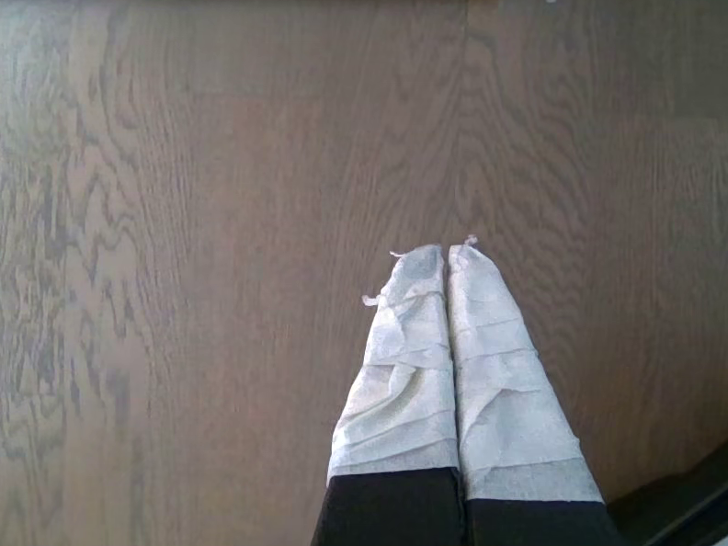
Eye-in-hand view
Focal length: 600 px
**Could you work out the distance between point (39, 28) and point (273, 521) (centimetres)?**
54.9 centimetres

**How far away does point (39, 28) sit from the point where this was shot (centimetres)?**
60.6 centimetres

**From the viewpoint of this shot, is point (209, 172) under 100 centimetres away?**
Yes

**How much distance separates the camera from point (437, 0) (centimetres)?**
57.3 centimetres

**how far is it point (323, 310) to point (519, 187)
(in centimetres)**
22.6 centimetres

